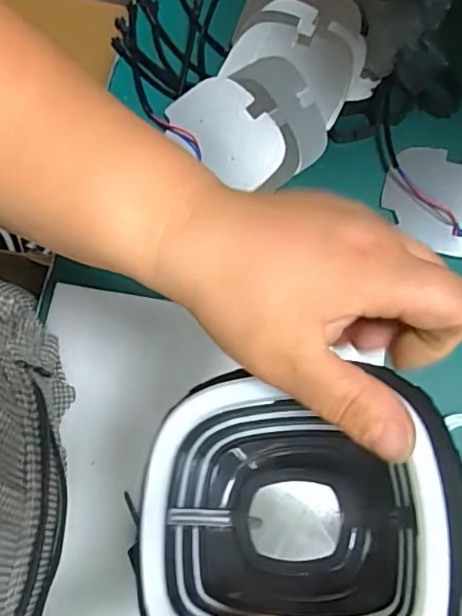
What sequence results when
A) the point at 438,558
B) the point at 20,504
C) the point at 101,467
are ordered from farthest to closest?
the point at 101,467 → the point at 20,504 → the point at 438,558

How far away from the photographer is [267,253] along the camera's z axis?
0.220 m

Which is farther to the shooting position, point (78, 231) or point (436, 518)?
point (78, 231)

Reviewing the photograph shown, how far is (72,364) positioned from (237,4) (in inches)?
16.88

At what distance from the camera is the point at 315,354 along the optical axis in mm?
217

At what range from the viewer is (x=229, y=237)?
22.5 cm

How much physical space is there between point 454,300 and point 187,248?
105 mm

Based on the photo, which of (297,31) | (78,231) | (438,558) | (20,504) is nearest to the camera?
(438,558)

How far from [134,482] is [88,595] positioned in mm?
92

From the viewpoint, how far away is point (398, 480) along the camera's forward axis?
221mm

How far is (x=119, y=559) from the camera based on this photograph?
47.1 cm

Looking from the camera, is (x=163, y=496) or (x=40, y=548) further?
(x=40, y=548)

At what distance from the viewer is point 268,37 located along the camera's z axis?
580 millimetres

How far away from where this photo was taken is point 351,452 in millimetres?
260

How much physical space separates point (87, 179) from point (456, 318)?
0.525 feet

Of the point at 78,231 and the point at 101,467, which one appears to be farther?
the point at 101,467

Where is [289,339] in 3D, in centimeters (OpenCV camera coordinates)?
(2.2, 1.2, 21.9)

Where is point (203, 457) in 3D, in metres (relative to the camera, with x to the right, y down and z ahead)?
(-0.013, 0.069, 0.266)

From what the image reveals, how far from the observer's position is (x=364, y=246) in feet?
0.729

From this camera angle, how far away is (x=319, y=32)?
569 mm

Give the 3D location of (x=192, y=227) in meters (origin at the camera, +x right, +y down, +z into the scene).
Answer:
(-0.015, -0.032, 0.227)

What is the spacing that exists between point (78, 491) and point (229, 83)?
41.3 cm

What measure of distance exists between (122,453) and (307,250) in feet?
1.109
